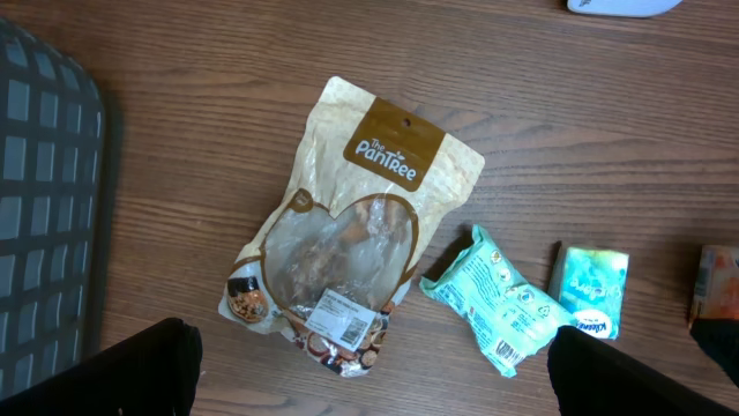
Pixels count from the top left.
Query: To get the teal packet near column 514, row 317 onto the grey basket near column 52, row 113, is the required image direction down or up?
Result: up
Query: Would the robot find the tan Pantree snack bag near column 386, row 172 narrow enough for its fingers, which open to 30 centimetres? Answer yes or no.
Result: Yes
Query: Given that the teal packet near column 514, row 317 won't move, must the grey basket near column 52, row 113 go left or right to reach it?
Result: right
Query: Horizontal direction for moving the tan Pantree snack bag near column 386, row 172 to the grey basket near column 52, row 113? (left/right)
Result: left
